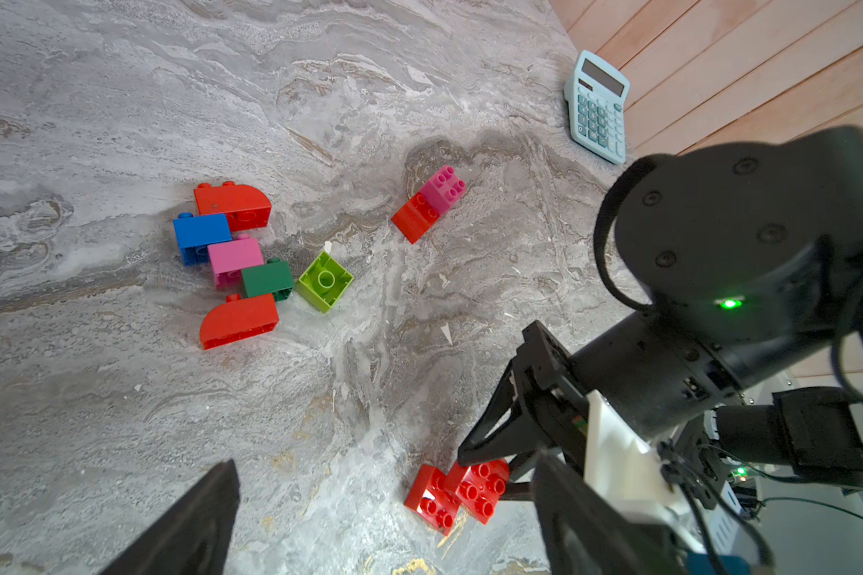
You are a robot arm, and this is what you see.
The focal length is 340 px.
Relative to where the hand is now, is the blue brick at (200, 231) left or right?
left
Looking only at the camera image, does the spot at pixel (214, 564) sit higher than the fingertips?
no
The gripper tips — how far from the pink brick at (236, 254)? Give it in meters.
~0.18 m
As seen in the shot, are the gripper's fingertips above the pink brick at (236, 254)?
no
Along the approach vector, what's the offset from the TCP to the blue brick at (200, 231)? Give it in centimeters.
~15 cm
